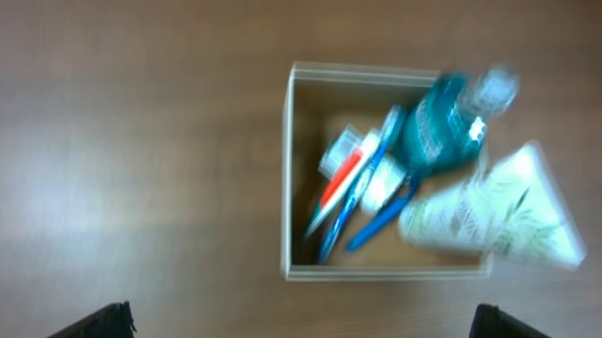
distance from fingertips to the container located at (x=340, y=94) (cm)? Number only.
30.8
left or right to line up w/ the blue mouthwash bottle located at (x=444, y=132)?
right
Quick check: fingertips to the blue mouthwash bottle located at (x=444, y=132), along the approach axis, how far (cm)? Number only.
23.6
